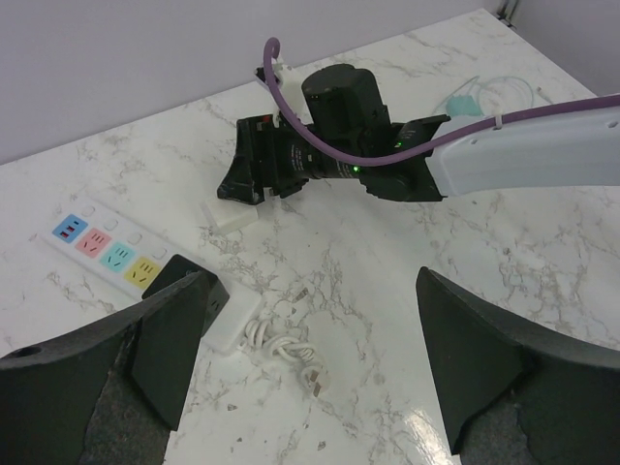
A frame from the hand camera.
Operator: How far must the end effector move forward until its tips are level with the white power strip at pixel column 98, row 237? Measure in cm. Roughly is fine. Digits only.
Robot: 22
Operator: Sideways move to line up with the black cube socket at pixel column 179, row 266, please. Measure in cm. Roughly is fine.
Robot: left by 14
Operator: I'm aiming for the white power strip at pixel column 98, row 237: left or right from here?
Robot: left
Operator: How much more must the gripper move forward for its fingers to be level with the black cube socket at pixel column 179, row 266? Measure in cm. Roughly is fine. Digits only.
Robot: 15
